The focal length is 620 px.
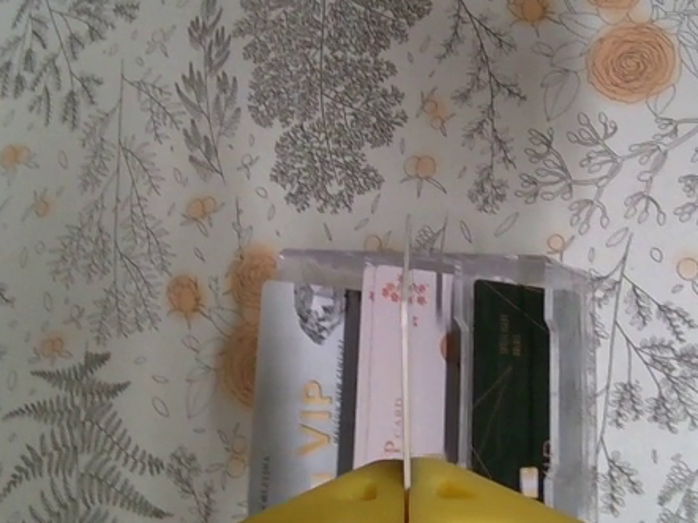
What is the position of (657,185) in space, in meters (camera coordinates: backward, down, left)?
(-0.255, -0.033, -0.133)

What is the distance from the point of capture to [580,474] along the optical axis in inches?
9.42

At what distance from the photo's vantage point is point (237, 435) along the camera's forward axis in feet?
0.964

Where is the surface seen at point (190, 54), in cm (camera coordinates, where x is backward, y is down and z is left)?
(-34.5, -11.4, 8.7)

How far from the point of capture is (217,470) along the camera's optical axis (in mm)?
294

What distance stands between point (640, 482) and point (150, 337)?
0.237m

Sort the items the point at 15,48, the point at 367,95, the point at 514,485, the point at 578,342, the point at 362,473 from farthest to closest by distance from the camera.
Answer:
the point at 15,48, the point at 367,95, the point at 578,342, the point at 514,485, the point at 362,473

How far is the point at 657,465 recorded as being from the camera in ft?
0.773

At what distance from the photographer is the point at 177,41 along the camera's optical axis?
0.349 m

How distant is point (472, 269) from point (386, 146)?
0.097 meters

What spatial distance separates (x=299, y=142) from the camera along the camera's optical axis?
31.3 cm

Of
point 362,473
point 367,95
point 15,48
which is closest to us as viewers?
point 362,473

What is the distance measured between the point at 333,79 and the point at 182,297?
134 mm

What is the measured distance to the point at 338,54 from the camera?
31.6cm

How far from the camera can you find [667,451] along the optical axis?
9.28 inches

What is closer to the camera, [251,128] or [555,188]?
[555,188]

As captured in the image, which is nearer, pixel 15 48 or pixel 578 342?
pixel 578 342

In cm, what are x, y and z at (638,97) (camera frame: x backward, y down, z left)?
(-26.5, -7.3, -12.9)

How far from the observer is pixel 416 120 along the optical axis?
0.296m

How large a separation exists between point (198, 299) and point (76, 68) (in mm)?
163

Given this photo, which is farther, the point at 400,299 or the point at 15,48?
the point at 15,48

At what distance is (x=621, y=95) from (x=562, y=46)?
0.119ft

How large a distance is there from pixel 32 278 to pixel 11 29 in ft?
0.526
